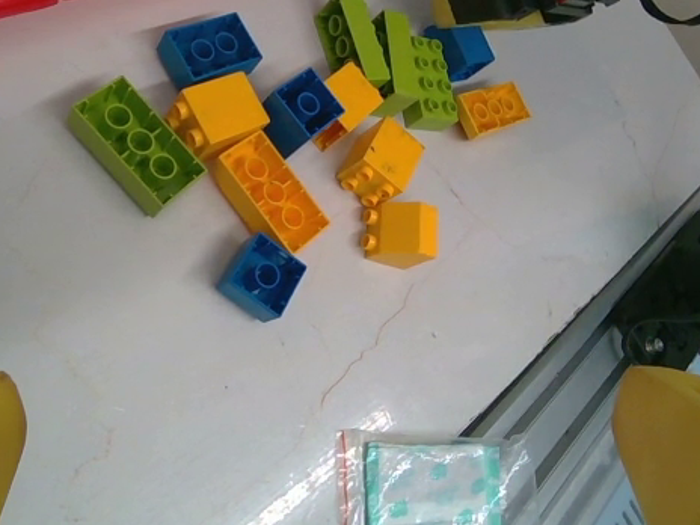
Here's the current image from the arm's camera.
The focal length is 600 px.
Which way is the small blue brick located at (261, 279), left or right of the gripper jaws?
=> left
Is the long lime green brick located at (130, 139) within 0.04 meters of the gripper's line of approach?
=> no
Relative to the gripper, how far over to the left or right is the orange-yellow brick located at (254, 177) (m)? Number only. Use signs: + is right.
=> -0.031
How far does the hand need to go straight ahead to be even with the long lime green brick located at (130, 139) (m)? Number only.
=> 0.202
how far forward must the claw go to be level with the small blue brick located at (261, 279)
(Unit: m) Number only.
=> 0.181
